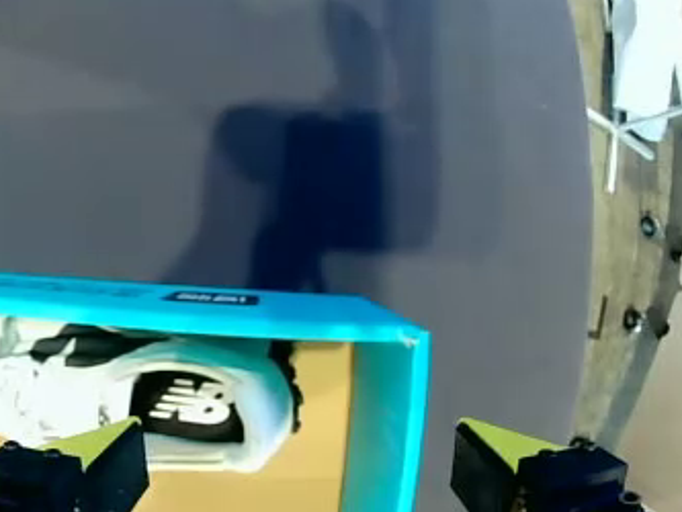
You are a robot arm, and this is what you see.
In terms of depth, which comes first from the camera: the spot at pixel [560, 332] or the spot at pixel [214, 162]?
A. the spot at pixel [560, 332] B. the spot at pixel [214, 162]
B
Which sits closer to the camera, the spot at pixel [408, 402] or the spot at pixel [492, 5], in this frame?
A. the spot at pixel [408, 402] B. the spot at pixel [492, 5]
A
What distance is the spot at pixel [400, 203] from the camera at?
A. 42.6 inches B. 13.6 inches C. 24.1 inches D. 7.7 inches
B
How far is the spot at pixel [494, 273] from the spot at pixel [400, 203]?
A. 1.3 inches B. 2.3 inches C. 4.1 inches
C
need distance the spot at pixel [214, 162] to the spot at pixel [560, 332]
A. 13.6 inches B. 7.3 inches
A
